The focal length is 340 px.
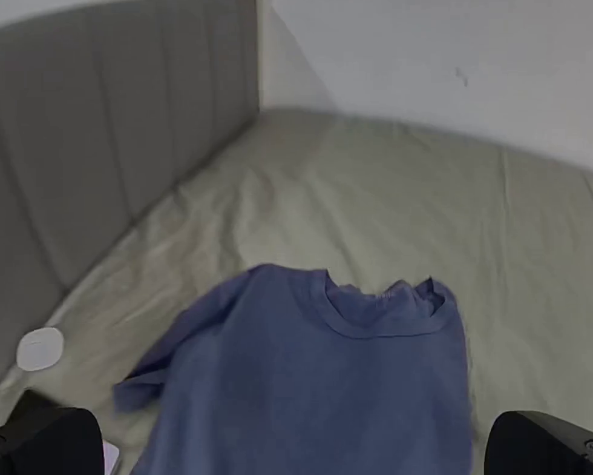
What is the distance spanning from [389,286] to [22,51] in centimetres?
51.7

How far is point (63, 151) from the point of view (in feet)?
1.17

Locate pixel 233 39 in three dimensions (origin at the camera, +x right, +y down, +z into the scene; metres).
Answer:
(-0.148, -0.471, 0.723)

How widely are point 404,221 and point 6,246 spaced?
1.832 feet

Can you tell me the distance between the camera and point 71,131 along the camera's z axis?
36.0 cm

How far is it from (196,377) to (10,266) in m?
0.25

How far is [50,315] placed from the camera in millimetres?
368

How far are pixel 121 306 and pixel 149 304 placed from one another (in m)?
0.04

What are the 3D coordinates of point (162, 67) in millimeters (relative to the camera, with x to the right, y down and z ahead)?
(-223, -285, 504)

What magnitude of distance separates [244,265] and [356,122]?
63.2cm

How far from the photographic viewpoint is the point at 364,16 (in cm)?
82.1

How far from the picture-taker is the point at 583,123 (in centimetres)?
77.7

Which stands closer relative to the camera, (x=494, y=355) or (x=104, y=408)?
(x=104, y=408)

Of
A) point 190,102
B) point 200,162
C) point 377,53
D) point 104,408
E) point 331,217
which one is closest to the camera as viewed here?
point 104,408

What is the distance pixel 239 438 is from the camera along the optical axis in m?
0.27

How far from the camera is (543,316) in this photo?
15.14 inches

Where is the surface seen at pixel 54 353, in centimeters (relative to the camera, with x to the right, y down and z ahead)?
(-28.2, 13.3, 32.1)

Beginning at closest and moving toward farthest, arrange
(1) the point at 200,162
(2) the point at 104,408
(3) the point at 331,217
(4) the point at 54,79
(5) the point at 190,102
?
(2) the point at 104,408 < (4) the point at 54,79 < (3) the point at 331,217 < (5) the point at 190,102 < (1) the point at 200,162

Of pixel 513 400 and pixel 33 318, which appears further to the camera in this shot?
pixel 33 318

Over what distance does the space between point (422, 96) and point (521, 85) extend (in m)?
0.30

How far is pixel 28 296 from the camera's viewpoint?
33.1 centimetres

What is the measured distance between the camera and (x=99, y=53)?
368 millimetres

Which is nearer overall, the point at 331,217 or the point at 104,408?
the point at 104,408
